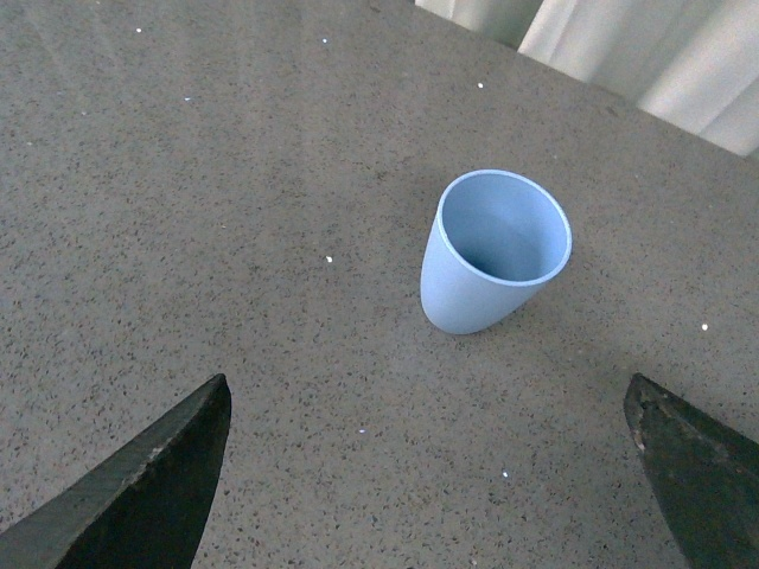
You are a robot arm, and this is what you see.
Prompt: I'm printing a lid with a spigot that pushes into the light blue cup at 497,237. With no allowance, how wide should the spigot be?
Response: Roughly 75 mm

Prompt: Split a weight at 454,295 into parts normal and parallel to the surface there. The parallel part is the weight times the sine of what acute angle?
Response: Roughly 81 degrees

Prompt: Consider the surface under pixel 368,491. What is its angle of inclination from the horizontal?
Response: Roughly 0 degrees

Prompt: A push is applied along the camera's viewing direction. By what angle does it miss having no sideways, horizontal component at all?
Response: Roughly 32 degrees

